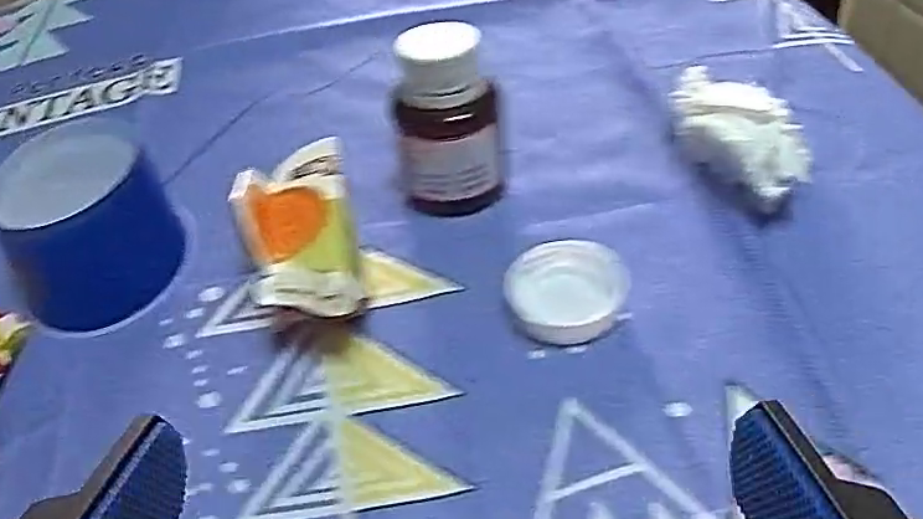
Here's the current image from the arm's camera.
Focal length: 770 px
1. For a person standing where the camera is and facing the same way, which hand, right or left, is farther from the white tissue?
left
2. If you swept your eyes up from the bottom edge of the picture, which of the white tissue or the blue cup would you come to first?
the blue cup
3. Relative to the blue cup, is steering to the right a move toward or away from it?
away from
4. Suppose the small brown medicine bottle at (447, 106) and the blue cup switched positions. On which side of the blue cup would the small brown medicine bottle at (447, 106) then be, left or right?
left
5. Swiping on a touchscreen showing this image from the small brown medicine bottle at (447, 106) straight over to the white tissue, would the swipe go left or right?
right
